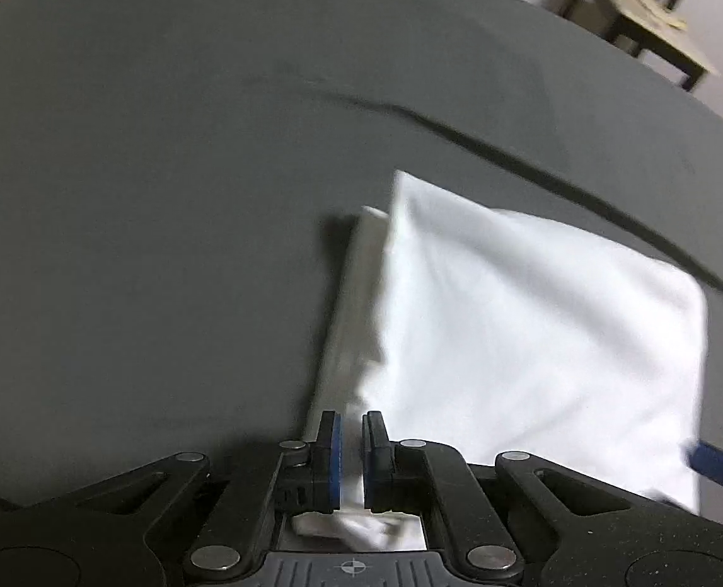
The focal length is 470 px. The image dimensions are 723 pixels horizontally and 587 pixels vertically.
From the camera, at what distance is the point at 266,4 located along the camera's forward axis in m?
0.320

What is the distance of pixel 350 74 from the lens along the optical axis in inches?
11.54

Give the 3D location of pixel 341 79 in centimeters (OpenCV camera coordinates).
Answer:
(-1.3, -13.9, 28.7)

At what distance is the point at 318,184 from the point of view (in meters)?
0.238

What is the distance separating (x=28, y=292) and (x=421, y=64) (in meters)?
0.295

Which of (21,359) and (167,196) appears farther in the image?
(167,196)

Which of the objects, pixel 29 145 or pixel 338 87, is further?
pixel 338 87

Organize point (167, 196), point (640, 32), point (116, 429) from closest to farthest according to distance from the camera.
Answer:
point (116, 429)
point (167, 196)
point (640, 32)

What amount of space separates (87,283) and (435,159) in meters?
0.198

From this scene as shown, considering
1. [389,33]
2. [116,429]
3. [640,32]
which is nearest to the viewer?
[116,429]

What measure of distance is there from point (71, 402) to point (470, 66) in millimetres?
350

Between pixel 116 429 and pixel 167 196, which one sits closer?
pixel 116 429

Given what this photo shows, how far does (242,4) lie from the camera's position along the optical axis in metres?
0.312

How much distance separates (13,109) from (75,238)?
117mm

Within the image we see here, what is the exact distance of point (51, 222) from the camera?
18.9 cm

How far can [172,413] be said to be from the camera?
16.4cm

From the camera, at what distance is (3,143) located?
19.9 cm

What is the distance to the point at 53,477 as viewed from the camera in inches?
5.40

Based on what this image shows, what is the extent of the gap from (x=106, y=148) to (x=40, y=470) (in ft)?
0.537

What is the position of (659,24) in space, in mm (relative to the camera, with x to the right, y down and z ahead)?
(947, -867, 1114)

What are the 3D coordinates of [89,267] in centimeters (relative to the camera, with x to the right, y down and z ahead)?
(-12.0, -1.2, 18.5)

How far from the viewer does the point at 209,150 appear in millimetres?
233

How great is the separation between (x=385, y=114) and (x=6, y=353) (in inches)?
9.60
